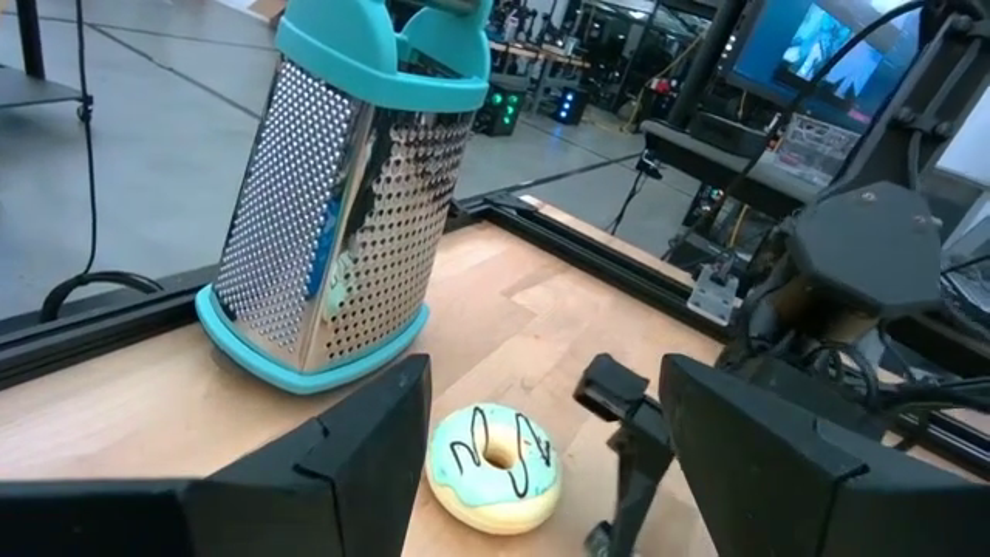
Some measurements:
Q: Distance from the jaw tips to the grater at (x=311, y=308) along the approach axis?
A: ~164 millimetres.
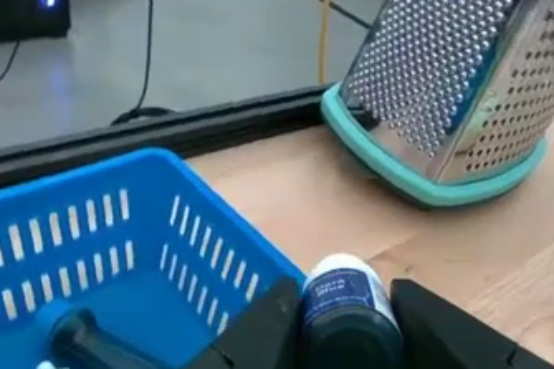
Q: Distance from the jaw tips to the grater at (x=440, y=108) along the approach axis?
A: ~185 millimetres.
